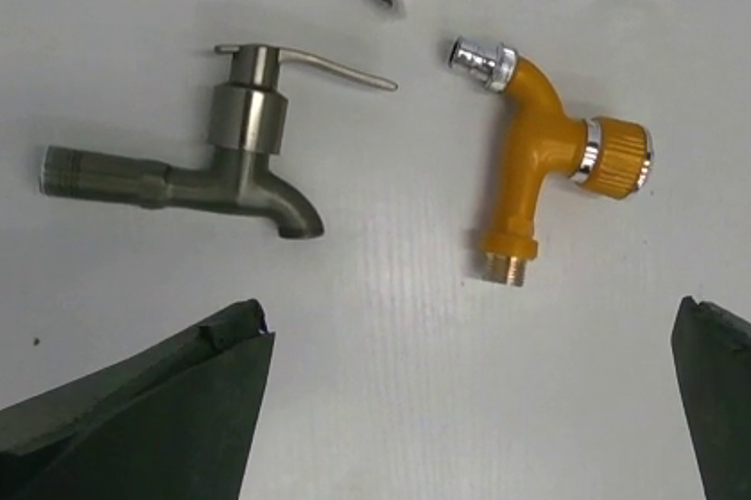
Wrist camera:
Suppose the orange faucet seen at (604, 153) stays put and the gripper edges left from the camera's view. Does the gap between them shrink?
no
Which side border of the image, left or right, has more space between it and the orange faucet?
left
